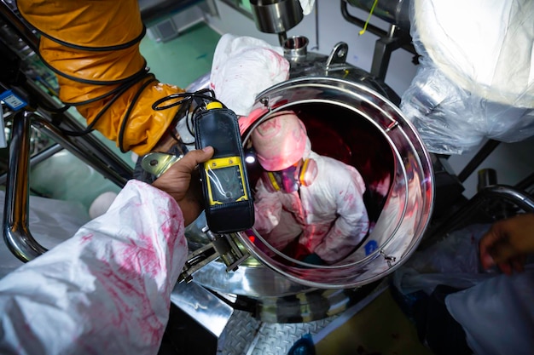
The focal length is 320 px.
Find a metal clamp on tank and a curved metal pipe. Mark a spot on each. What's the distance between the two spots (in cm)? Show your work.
Metal clamp on tank: at (213, 253), depth ~ 78.2 cm
Curved metal pipe: at (19, 193), depth ~ 86.6 cm
Offset across the image ~ 56.1 cm
Depth offset = 86.6 - 78.2 = 8.4 cm
Total distance = sqrt(offset across the image**2 + depth offset**2) = sqrt(56.1**2 + 8.4**2) = 56.7 cm
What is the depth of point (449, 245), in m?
1.239
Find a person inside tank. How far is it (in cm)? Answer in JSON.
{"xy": [305, 196], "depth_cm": 120.8}
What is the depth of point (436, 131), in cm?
81.4
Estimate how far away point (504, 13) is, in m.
0.588
